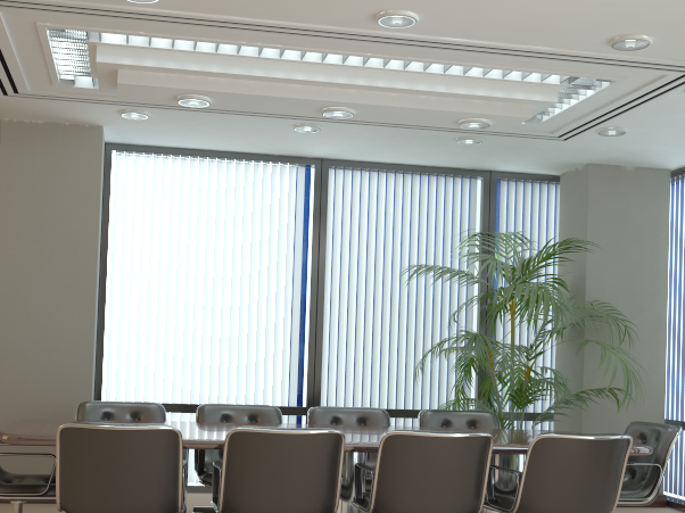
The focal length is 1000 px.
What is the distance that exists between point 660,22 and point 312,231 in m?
4.35

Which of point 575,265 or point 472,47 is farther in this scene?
point 575,265

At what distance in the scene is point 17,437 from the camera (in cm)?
546

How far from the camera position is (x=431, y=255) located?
9463 millimetres

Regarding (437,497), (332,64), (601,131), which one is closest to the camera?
(437,497)

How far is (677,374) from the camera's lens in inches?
363

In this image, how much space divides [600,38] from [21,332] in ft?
16.0

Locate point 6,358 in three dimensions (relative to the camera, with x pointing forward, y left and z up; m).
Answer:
(7.83, 2.66, -0.81)

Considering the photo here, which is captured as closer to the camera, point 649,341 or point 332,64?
point 332,64

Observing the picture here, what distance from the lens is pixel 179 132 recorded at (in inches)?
327

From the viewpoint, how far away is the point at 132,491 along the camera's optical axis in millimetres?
5141

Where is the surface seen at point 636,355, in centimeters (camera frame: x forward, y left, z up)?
(898, -262, -89)

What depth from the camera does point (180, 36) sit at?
229 inches

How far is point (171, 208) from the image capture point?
29.4ft

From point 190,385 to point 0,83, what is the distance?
3.19 meters

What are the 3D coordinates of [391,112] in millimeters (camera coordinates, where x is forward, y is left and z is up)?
(6660, -323, 941)

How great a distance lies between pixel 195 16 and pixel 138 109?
7.50ft

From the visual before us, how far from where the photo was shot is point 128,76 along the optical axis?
20.2ft

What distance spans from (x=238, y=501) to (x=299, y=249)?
4.14 metres

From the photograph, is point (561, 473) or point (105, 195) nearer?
point (561, 473)

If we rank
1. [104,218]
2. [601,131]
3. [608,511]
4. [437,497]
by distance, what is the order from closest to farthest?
[437,497] → [608,511] → [601,131] → [104,218]

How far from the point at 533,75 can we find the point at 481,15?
1311 millimetres

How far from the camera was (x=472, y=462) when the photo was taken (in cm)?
549
